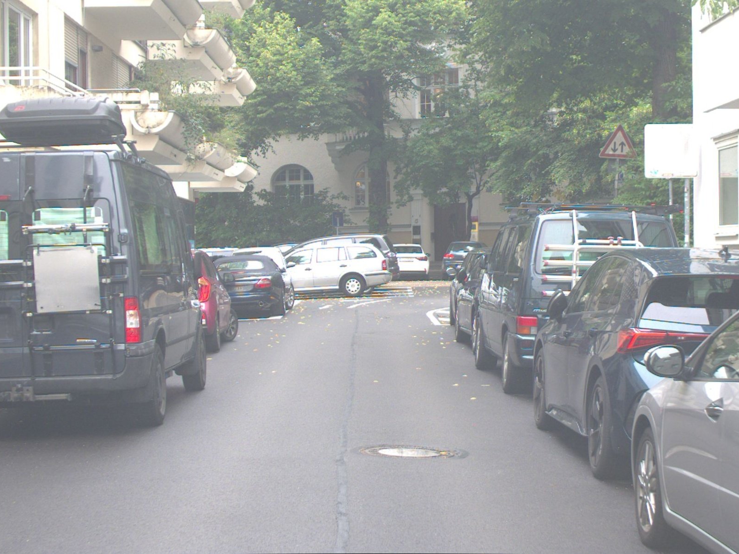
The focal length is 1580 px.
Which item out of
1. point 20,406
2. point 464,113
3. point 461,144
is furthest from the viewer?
point 464,113

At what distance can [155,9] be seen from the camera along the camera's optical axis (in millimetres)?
31004

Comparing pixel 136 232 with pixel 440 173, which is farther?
pixel 440 173

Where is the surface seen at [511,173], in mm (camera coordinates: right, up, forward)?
(5138, 3725, 57336)

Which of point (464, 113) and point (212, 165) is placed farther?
point (464, 113)

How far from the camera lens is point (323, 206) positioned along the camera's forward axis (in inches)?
2552

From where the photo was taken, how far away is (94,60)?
31.1 metres

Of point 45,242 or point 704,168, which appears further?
point 704,168

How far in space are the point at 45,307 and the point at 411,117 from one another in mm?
50348

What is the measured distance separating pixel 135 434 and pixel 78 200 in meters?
2.03

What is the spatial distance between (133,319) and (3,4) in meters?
11.9

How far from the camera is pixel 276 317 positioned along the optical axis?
3186 cm

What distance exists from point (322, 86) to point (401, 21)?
3.98 metres

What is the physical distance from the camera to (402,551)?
25.9 ft

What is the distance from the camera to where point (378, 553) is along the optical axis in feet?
25.9

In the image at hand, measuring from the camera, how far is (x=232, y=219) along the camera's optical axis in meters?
67.8

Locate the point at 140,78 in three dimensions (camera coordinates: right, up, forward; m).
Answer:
(-5.28, 4.55, 36.47)

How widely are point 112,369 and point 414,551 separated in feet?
18.0

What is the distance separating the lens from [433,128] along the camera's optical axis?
6941cm

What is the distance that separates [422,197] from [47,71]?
4450 centimetres

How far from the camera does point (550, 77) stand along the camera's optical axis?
3378 cm

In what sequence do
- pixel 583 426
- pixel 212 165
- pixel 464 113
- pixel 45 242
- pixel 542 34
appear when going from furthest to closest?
pixel 464 113 → pixel 212 165 → pixel 542 34 → pixel 45 242 → pixel 583 426

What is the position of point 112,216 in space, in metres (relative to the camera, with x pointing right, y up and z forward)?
(-2.05, 0.48, 12.62)
